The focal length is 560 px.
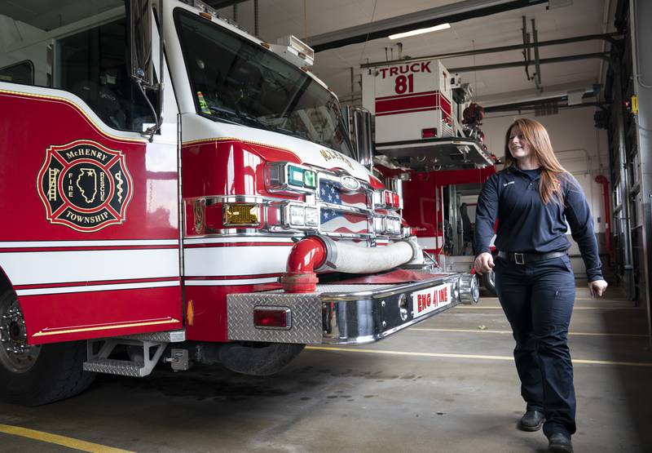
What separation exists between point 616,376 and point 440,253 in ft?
20.5

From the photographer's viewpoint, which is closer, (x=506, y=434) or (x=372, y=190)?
(x=506, y=434)

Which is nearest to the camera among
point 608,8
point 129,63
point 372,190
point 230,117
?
point 129,63

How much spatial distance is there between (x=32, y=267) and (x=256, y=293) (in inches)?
44.2

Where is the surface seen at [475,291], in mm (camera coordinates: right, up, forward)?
(1172, -511, 4406)

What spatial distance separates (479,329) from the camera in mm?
6918

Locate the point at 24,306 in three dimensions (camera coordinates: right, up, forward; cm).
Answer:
(-149, -39, 277)

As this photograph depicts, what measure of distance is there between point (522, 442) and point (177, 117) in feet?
8.63

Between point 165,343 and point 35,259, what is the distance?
863 mm

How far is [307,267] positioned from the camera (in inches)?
116

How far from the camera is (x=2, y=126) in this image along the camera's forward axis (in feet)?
9.29

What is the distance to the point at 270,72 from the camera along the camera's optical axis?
4.25m

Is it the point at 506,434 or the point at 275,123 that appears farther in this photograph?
the point at 275,123

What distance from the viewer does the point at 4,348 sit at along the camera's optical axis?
3.62m

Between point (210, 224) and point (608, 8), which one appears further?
point (608, 8)

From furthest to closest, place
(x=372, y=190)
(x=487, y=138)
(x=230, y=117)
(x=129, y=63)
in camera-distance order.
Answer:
1. (x=487, y=138)
2. (x=372, y=190)
3. (x=230, y=117)
4. (x=129, y=63)

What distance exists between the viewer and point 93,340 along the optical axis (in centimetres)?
348

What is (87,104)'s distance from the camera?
307cm

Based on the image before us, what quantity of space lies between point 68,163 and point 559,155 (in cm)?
1912

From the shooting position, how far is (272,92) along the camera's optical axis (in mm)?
4191

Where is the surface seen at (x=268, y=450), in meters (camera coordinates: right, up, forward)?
(-0.30, -1.18, 2.96)

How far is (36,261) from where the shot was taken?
2820 millimetres

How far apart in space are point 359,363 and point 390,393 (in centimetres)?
109
